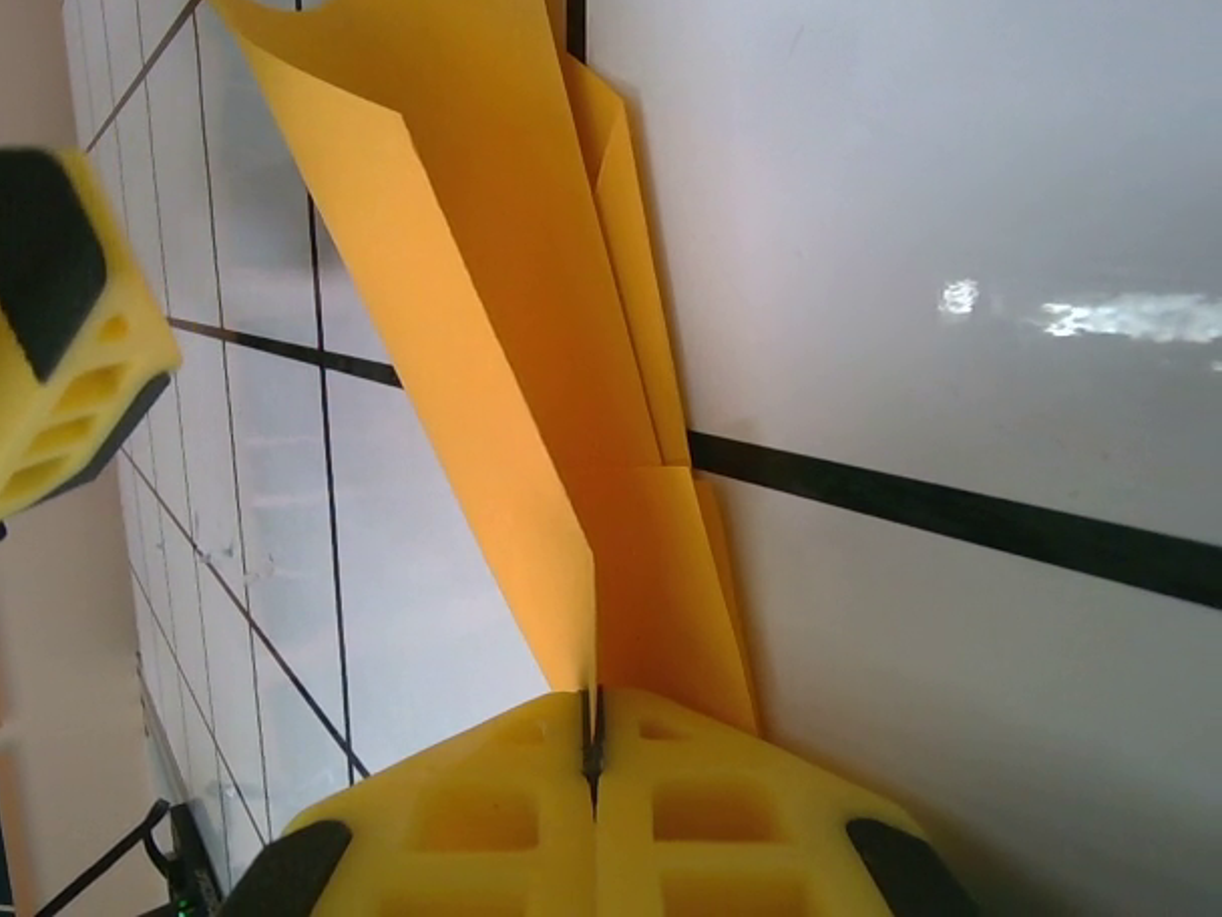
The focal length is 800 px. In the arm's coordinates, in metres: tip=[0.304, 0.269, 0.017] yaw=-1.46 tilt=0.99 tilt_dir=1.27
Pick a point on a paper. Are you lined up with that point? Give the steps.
Paper: pixel (521, 354)
Where the gripper would land if lowered vertically: (648, 716)
Gap right in the image ≈ -0.001 m
Gap up in the image ≈ 0.044 m
Image right, in the arm's axes = (cos(yaw), sin(yaw)) = (cos(-1.46), sin(-1.46)) = (0.111, -0.994)
Image up, in the arm's axes = (-sin(yaw), cos(yaw)) = (0.994, 0.111)
Move = gap right × image right + gap up × image up = -0.001 × (0.111, -0.994) + 0.044 × (0.994, 0.111) = (0.044, 0.006) m
Goal = tip + move = (0.304, 0.269) + (0.044, 0.006) = (0.348, 0.275) m
Length of the move = √(0.044² + 0.006²) = 0.044 m
Lined up (within 0.02 m)? 0.044 ≥ 0.02, so no
